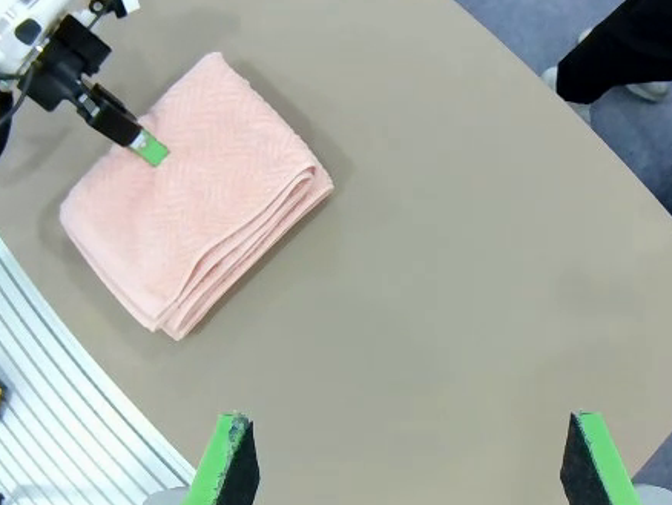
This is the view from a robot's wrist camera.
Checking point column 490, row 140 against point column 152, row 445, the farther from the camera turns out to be point column 152, row 445.
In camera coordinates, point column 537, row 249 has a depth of 58.8cm.
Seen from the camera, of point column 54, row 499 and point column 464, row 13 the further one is point column 54, row 499.
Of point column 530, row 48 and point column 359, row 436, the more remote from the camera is point column 530, row 48.
